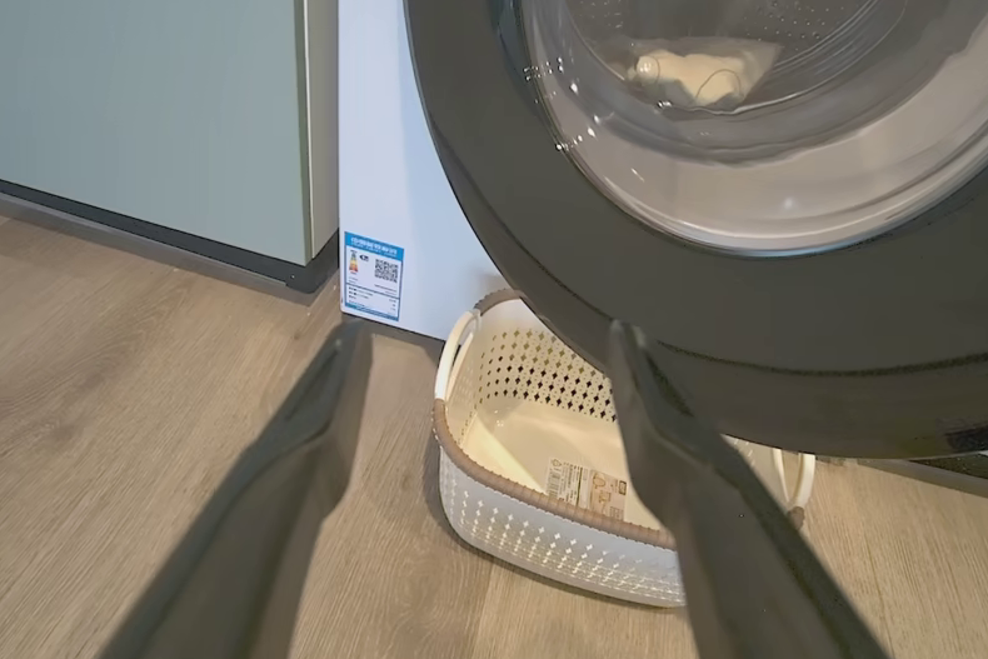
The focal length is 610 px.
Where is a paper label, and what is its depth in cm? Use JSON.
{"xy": [575, 484], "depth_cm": 58.7}
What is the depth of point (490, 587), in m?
0.505
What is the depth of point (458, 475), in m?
0.442
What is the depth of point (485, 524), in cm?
47.4
